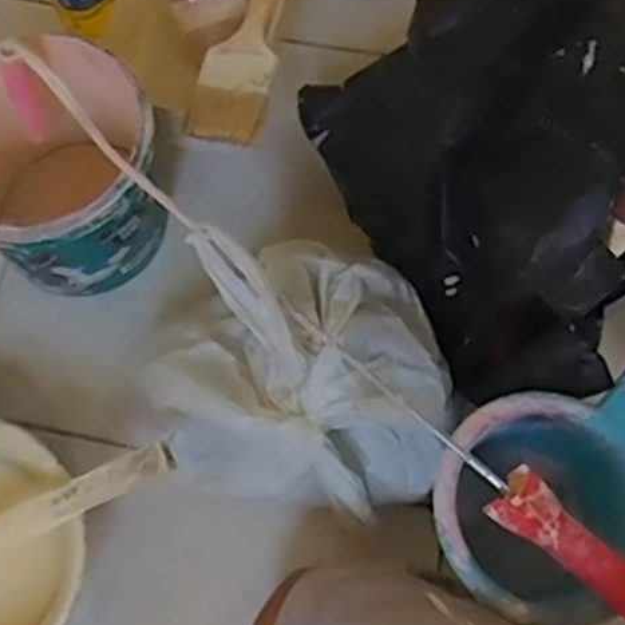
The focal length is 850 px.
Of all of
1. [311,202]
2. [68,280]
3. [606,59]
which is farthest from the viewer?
[311,202]

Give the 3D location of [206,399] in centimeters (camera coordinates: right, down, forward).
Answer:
(-7.4, 6.0, 59.8)

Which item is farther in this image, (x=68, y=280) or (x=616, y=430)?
(x=68, y=280)

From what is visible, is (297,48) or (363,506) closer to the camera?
(363,506)

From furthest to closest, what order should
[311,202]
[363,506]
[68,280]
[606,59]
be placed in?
[311,202]
[68,280]
[363,506]
[606,59]

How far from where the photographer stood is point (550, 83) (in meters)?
0.56

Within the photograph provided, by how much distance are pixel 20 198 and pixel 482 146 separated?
1.376ft

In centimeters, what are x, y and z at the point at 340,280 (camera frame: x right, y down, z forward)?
(2.0, -2.3, 60.2)

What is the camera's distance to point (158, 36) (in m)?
0.78

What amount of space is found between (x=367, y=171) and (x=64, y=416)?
31.8 cm

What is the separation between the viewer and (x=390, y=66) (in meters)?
0.63

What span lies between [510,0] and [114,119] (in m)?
0.31

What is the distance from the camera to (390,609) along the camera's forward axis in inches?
20.95

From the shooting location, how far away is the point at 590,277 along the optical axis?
544 millimetres

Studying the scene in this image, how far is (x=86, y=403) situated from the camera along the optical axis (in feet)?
2.31

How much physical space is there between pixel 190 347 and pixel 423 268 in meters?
0.19

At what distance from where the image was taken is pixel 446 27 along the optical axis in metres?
0.59

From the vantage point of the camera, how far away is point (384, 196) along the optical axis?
670mm

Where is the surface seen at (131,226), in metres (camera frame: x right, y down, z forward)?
(-0.143, -0.068, 0.668)

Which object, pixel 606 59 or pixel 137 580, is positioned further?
pixel 137 580

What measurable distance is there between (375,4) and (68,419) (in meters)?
0.49

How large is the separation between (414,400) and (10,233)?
0.30 m

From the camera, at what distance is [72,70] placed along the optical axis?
25.37 inches
